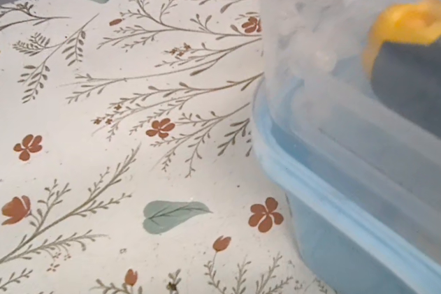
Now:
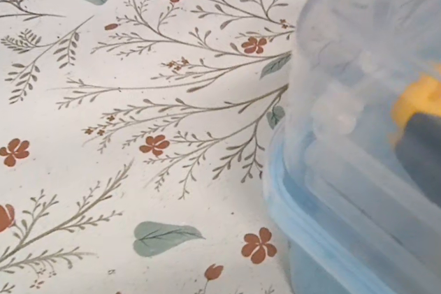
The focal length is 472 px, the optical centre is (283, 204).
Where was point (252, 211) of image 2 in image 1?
[258, 182]
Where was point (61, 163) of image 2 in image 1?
[72, 153]
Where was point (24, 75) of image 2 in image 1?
[35, 75]
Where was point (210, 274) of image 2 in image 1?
[218, 246]
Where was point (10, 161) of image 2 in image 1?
[25, 156]
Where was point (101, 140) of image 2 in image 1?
[109, 129]
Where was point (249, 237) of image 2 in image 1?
[256, 207]
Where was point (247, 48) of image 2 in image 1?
[248, 28]
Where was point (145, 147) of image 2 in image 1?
[151, 131]
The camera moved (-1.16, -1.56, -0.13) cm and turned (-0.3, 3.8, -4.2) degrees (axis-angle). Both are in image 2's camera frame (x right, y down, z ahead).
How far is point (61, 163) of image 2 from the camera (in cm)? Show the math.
Match in image 1: (72, 153)
Lens distortion: small
Corrected for the turn = (72, 153) rotated by (0.3, -3.8, 4.2) degrees = (38, 132)
Parallax in y = 132 − 163 = -31 px
Pixels from centre = 132 − 204 = -72 px
Depth = (focal length × move down − pixels from centre × move ahead) ÷ parallax = (472 × (-1.56) − (-72) × (-0.13)) ÷ (-31) = (-736.32 − 9.36) ÷ (-31) = -745.68 ÷ (-31) = 24.1 cm
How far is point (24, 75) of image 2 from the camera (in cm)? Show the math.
Match in image 1: (35, 75)
Lens distortion: small, but non-square pixels can throw off triangulation
Depth by eye ≈ 28.2 cm
